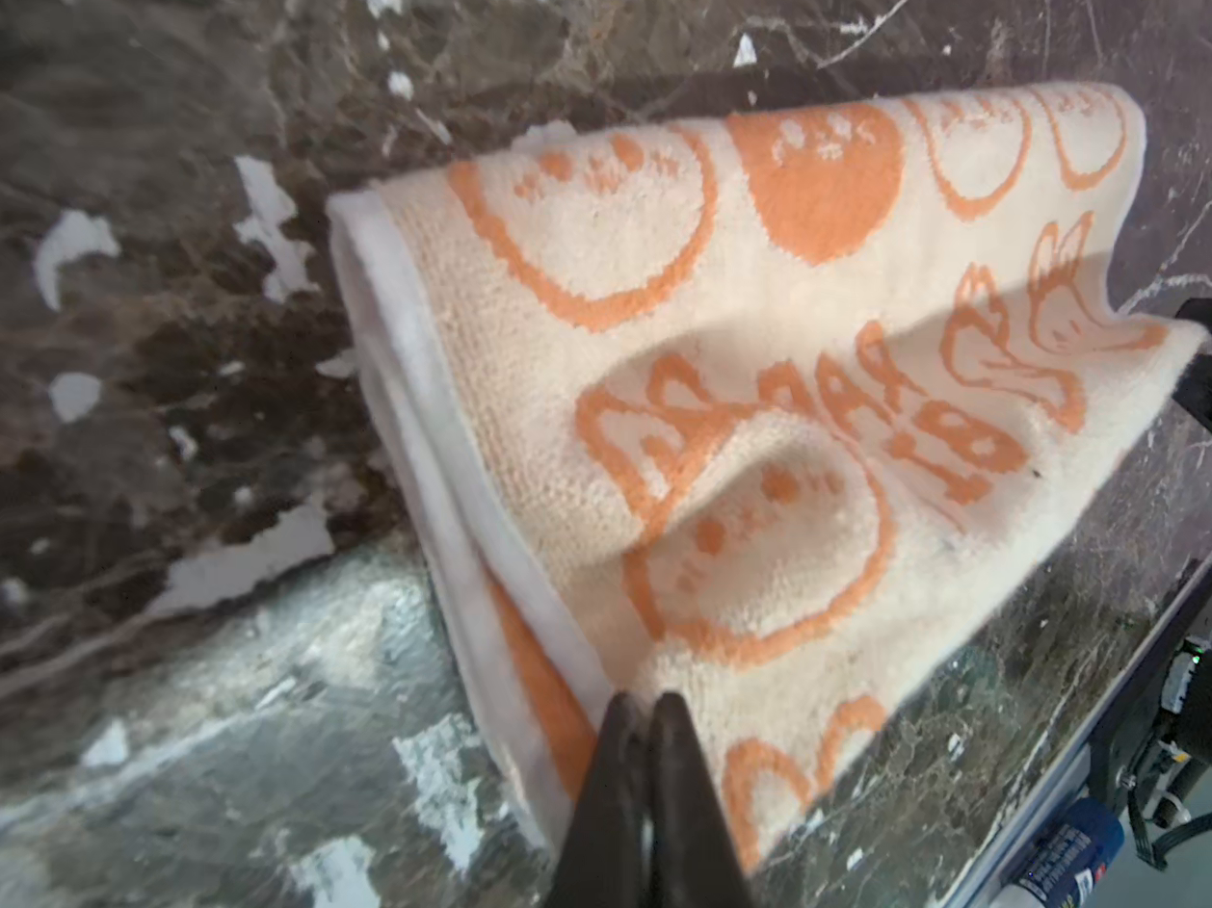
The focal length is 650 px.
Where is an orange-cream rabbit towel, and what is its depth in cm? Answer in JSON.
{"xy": [759, 378], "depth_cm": 14.0}
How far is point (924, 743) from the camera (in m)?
0.251
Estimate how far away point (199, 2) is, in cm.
9.1
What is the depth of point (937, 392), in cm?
17.1
